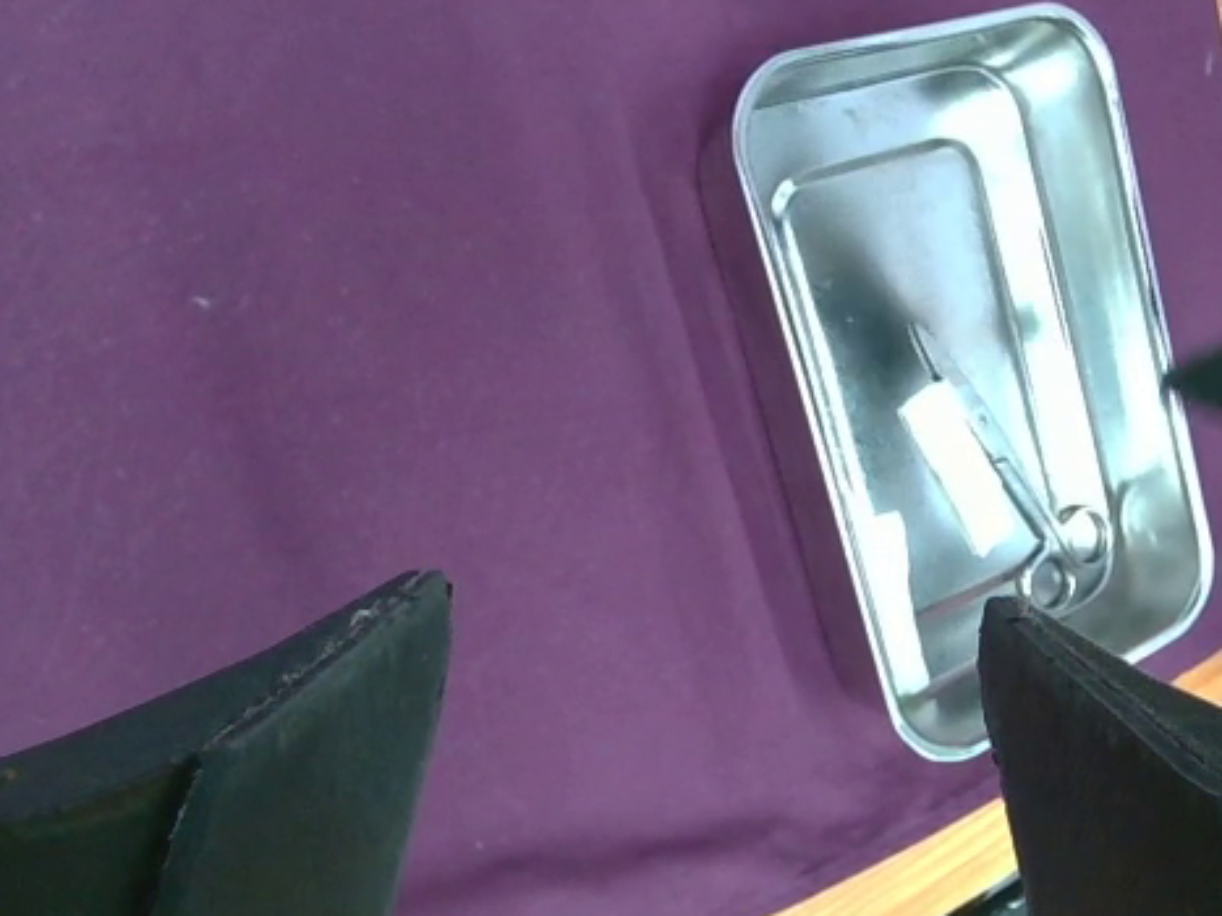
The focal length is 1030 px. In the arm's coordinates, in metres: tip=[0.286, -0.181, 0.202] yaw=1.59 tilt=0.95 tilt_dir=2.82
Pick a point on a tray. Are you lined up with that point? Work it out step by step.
Tray: pixel (945, 239)
Where the gripper would land if lowered straight down: (469, 534)
Offset right in the picture ≈ 0.179 m
Offset up in the picture ≈ 0.113 m
Picture right, in the arm's axes = (cos(yaw), sin(yaw)) = (cos(1.59), sin(1.59)) = (-0.019, 1.000)
Picture up, in the arm's axes = (-sin(yaw), cos(yaw)) = (-1.000, -0.019)
Move = offset right × picture right + offset up × picture up = 0.179 × (-0.019, 1.000) + 0.113 × (-1.000, -0.019) = (-0.116, 0.177) m
Target = tip + move = (0.286, -0.181) + (-0.116, 0.177) = (0.170, -0.004) m
Length of the move = √((-0.116)² + 0.177²) = 0.212 m
Lined up (within 0.02 m)? 0.212 ≥ 0.02, so no
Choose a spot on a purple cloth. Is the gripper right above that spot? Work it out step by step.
Purple cloth: pixel (289, 270)
Where the gripper would land if lowered straight down: (469, 534)
Offset right in the picture ≈ -0.054 m
Offset up in the picture ≈ 0.077 m
Picture right, in the arm's axes = (cos(yaw), sin(yaw)) = (cos(1.59), sin(1.59)) = (-0.019, 1.000)
Picture up, in the arm's axes = (-sin(yaw), cos(yaw)) = (-1.000, -0.019)
Move = offset right × picture right + offset up × picture up = -0.054 × (-0.019, 1.000) + 0.077 × (-1.000, -0.019) = (-0.076, -0.055) m
Target = tip + move = (0.286, -0.181) + (-0.076, -0.055) = (0.210, -0.236) m
Length of the move = √((-0.076)² + (-0.055)²) = 0.094 m
Lined up (within 0.02 m)? 0.094 ≥ 0.02, so no
